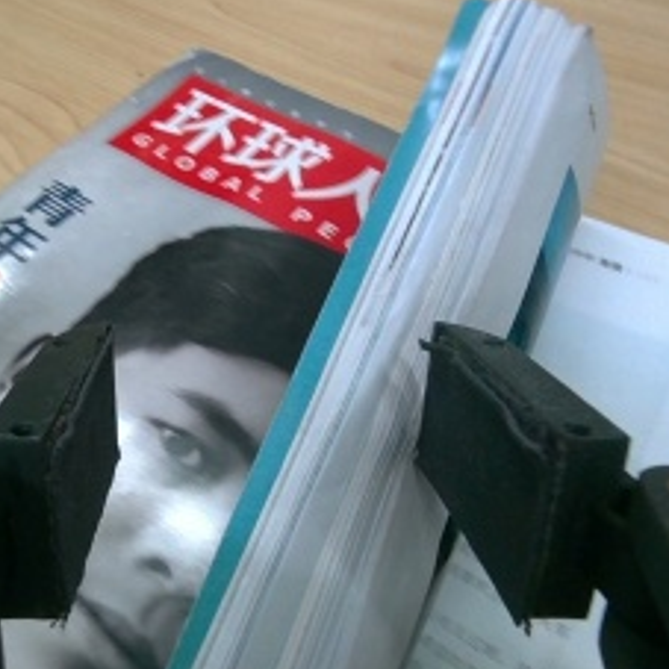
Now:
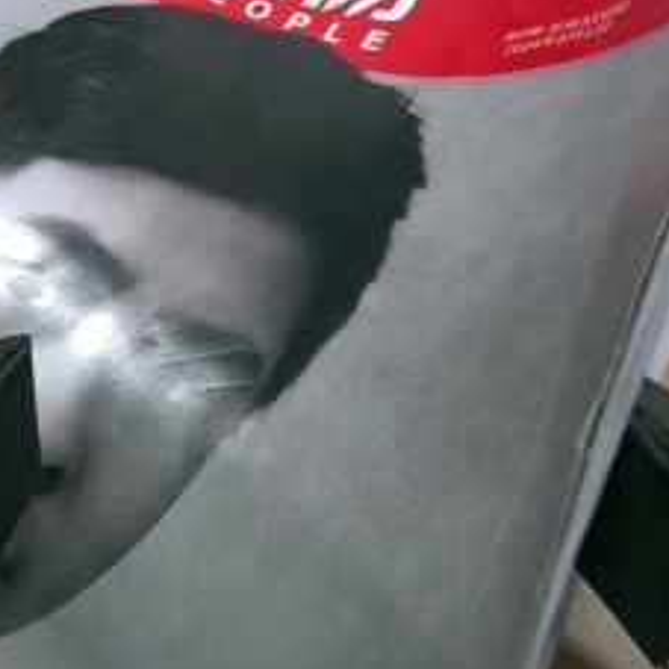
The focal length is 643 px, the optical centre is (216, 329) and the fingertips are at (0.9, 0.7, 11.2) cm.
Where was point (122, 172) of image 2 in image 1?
[251, 363]
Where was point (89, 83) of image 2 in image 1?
[227, 288]
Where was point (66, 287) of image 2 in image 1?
[207, 450]
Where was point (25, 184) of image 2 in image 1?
[175, 363]
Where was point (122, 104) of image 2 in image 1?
[252, 309]
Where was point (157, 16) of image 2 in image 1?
[278, 240]
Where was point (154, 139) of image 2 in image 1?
[275, 340]
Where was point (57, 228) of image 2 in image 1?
[200, 402]
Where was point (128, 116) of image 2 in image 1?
[256, 318]
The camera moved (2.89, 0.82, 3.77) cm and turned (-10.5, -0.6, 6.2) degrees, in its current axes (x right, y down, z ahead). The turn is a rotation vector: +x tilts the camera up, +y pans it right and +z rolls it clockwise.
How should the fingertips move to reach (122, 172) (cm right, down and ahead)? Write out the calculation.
In image 1: (251, 363)
Lens distortion: small
Corrected for the turn = (251, 363) rotated by (10.5, 0.6, -6.2) degrees = (255, 240)
Disparity in x = 255 - 122 = 133 px
Pixels from centre = 255 - 216 = 39 px
Depth = (focal length * move right - pixels from centre * move ahead) / disparity = (643 * 2.89 - 39 * 3.77) / 133 = (1858.27 - 147.03) / 133 = 1711.24 / 133 = 12.9 cm
Right of the camera = (x - centre x) * depth / focal length = (122 - 216) * 12.9 / 643 = -1.9 cm
Down from the camera = (y - centre y) * depth / focal length = (172 - 329) * 12.9 / 643 = -3.1 cm
Offset = (right, down, depth) - fingertips = (-1.9, -3.1, 12.9) - (0.9, 0.7, 11.2) = (-2.8, -3.8, 1.7) cm
Would closing now pinch that exact spot? no
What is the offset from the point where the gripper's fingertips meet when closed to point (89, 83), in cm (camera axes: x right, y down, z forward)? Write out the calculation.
In image 1: (227, 288)
Lens distortion: small
Corrected for the turn = (227, 288) rotated by (10.5, 0.6, -6.2) degrees = (223, 166)
Disparity in x = 223 - 89 = 134 px
Pixels from centre = 223 - 216 = 7 px
Depth = (focal length * move right - pixels from centre * move ahead) / disparity = (643 * 2.89 - 7 * 3.77) / 134 = (1858.27 - 26.39) / 134 = 1831.88 / 134 = 13.7 cm
Right of the camera = (x - centre x) * depth / focal length = (89 - 216) * 13.7 / 643 = -2.7 cm
Down from the camera = (y - centre y) * depth / focal length = (83 - 329) * 13.7 / 643 = -5.2 cm
Offset = (right, down, depth) - fingertips = (-2.7, -5.2, 13.7) - (0.9, 0.7, 11.2) = (-3.6, -5.9, 2.5) cm
Would closing now pinch that exact spot? no
